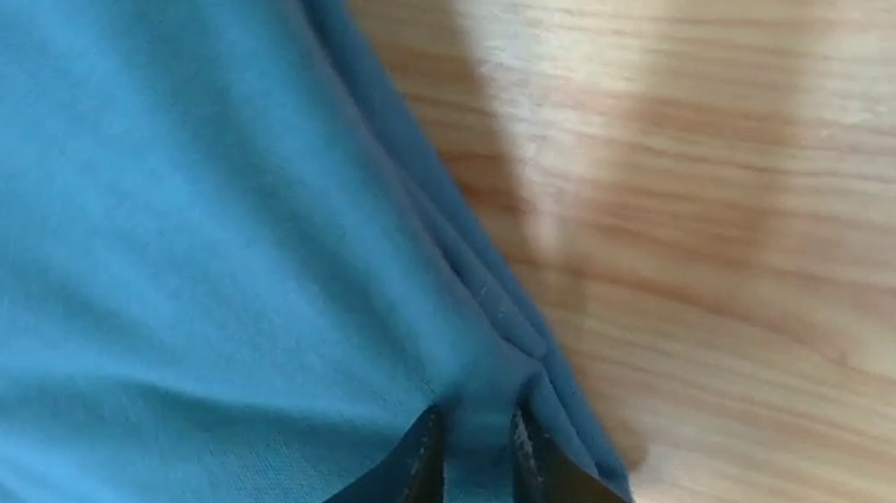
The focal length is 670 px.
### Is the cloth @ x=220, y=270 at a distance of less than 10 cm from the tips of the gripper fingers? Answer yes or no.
yes

